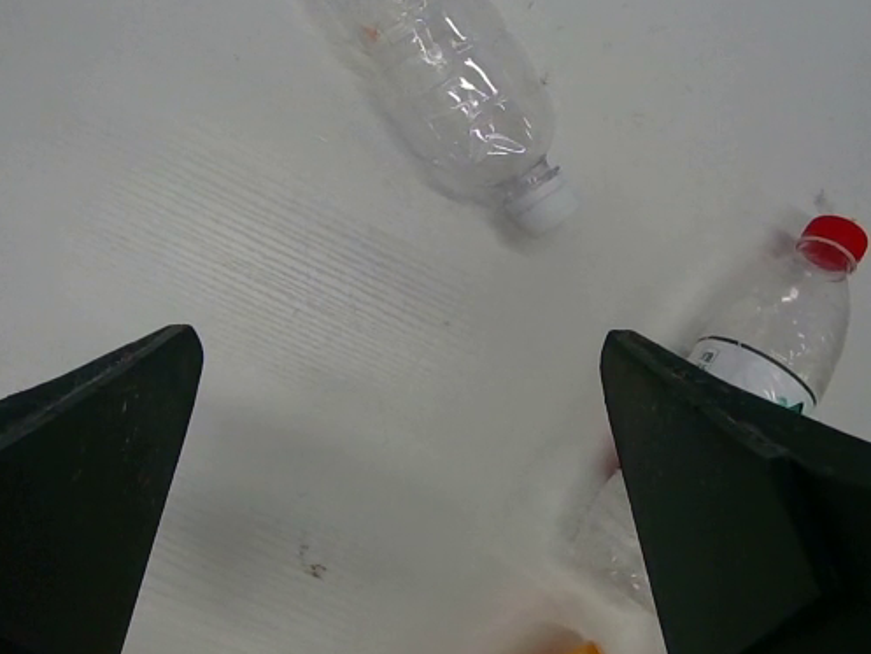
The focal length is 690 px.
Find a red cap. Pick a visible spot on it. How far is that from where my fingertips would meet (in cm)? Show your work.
Where the fingertips would meet: at (400, 341), depth ≈ 14.9 cm
Red cap: at (831, 239), depth ≈ 36.4 cm
Ahead = object depth - fingertip depth = 36.4 - 14.9 = 21.5 cm
Right of the fingertips ≈ 22.3 cm
Down from the fingertips ≈ -3.0 cm
Distance = √(ahead² + right² + down²) = √(21.5² + 22.3² + (-3.0)²) = 31.1 cm
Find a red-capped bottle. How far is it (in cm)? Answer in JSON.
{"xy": [773, 341], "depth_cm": 32.9}
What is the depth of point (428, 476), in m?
0.332
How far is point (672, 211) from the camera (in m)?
0.384
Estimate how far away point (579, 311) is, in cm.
36.2
